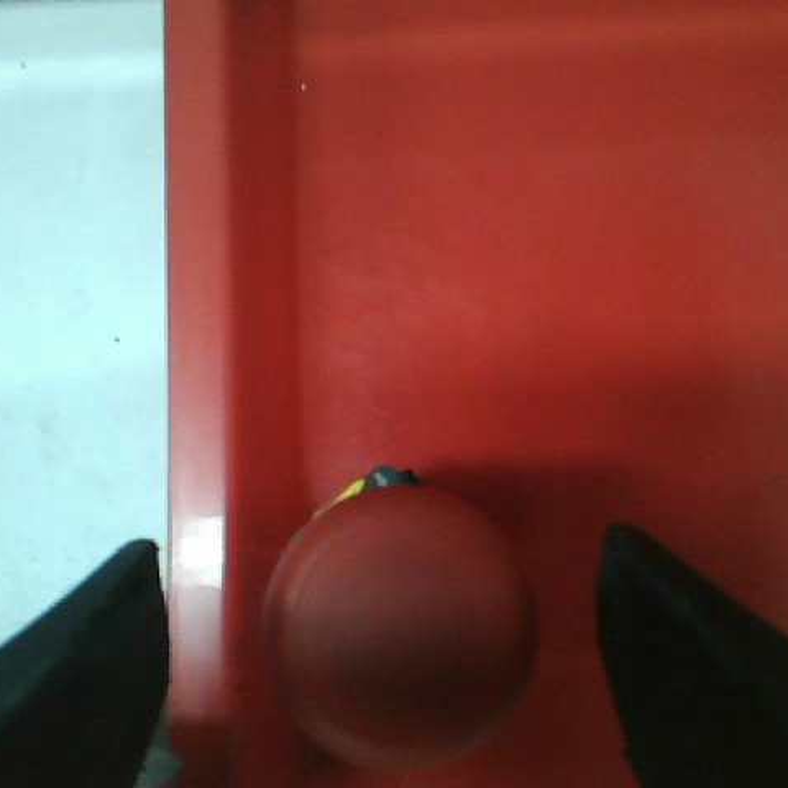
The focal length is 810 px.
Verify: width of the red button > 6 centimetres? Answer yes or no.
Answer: No
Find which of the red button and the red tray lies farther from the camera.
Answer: The red tray
